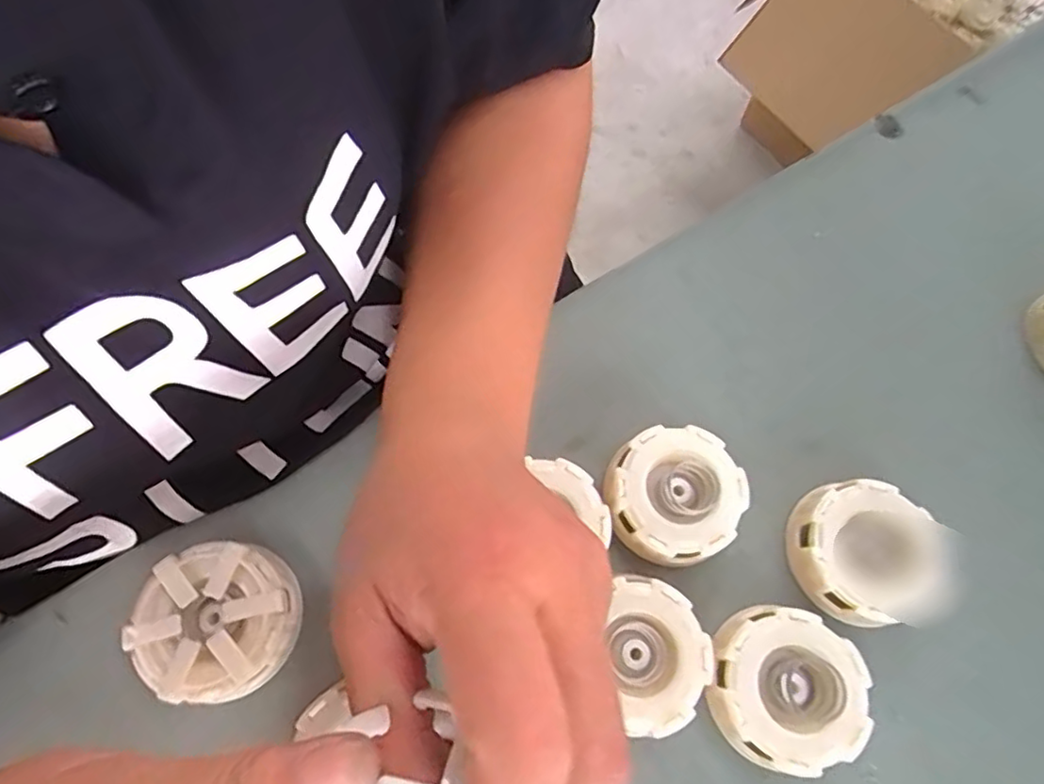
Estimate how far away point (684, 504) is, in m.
0.27
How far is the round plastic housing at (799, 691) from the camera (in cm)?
24.9
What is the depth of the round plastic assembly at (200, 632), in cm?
25.4
